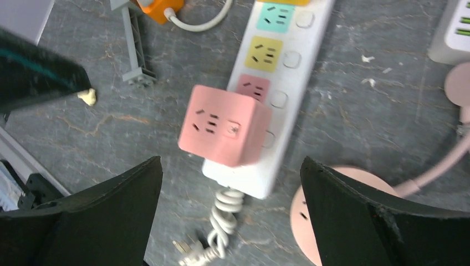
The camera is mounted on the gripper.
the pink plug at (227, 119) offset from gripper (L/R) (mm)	left: 4
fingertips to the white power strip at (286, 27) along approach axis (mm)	156
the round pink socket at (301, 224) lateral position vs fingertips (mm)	right: 67
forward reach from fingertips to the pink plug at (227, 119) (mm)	52
